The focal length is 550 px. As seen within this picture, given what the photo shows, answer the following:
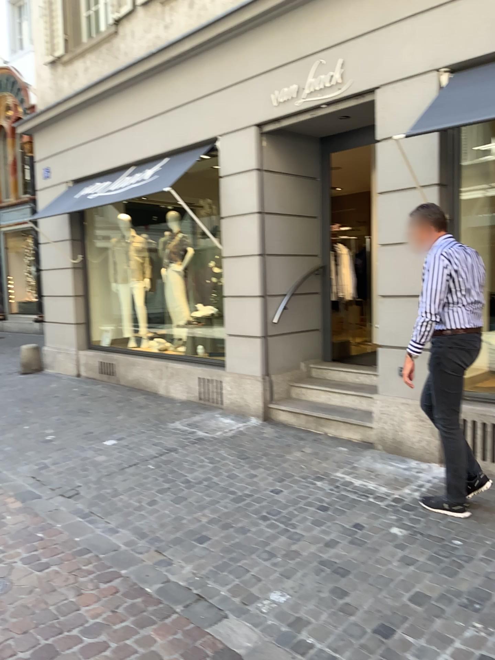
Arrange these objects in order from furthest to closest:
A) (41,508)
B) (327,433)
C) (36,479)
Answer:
(327,433)
(36,479)
(41,508)

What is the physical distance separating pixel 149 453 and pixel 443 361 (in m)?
2.56

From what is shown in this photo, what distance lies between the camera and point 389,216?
4.31 metres

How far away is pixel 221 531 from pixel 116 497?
35.7 inches

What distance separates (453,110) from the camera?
333 centimetres

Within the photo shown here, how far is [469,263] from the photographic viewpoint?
320cm

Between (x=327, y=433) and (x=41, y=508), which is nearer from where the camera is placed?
(x=41, y=508)

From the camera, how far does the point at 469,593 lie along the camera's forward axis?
2574 mm

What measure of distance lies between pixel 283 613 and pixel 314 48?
4319mm

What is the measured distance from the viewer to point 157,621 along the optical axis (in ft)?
8.00

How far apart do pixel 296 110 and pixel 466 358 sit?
9.46 feet

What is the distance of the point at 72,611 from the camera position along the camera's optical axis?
8.22ft

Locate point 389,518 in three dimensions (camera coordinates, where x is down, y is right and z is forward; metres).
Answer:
(1.15, 0.85, 3.33)

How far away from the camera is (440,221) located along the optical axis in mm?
3236

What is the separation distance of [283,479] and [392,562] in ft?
4.01

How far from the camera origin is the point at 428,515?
3340mm

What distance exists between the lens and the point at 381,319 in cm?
447

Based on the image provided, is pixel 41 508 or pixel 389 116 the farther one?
pixel 389 116

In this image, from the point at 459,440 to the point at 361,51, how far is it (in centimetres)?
308

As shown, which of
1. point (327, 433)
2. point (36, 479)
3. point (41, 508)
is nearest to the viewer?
point (41, 508)

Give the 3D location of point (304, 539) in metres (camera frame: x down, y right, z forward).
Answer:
(1.19, 0.32, 3.13)

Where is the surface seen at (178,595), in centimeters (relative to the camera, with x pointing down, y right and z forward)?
(128, -34, 263)
